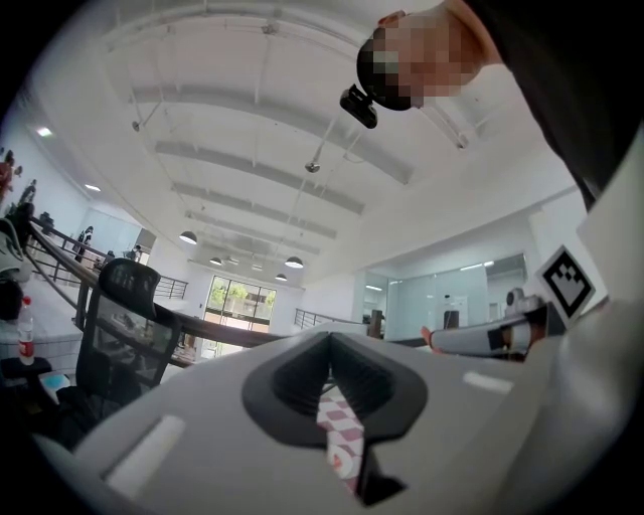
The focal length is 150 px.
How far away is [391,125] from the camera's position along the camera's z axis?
165.6cm

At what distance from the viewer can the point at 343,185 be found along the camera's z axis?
3.155 m

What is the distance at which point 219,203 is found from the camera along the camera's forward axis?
3.722 meters

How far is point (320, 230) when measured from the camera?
4.808 meters

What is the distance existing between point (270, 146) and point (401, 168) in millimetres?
2437

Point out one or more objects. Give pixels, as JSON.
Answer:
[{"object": "cloth", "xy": [340, 422]}]

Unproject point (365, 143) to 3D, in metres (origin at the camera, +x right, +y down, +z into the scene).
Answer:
(0.641, -1.807, 2.032)

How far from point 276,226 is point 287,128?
3395 millimetres

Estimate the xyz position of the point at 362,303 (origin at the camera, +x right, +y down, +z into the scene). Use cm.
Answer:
(96.8, 119.2, 376.3)

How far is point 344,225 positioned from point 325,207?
3.214ft

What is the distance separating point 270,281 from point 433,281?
614.1 centimetres

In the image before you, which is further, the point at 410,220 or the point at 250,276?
the point at 250,276

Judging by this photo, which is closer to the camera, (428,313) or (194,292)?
(428,313)

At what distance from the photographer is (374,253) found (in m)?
3.085

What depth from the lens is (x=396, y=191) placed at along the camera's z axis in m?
2.834

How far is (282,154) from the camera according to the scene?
2.525 meters

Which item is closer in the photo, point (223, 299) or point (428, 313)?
point (428, 313)

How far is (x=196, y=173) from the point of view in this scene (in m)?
2.891
